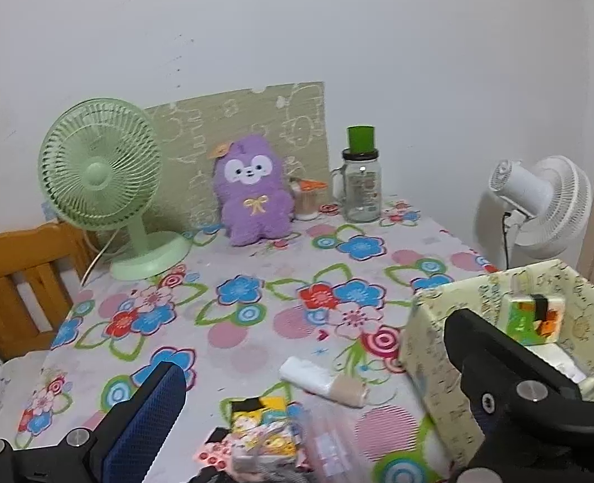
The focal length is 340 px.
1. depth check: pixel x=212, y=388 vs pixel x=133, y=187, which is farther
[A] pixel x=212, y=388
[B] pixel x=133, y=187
[B]
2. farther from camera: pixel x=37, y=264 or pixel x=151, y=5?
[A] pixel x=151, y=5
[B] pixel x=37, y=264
[B]
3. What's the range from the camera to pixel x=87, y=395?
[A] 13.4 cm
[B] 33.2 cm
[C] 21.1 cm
[B]
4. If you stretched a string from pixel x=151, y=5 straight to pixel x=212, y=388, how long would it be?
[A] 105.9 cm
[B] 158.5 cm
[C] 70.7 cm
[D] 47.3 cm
[C]
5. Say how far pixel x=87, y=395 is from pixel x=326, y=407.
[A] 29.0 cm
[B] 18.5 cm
[A]
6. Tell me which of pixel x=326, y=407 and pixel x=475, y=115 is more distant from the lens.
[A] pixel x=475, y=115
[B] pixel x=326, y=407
[A]
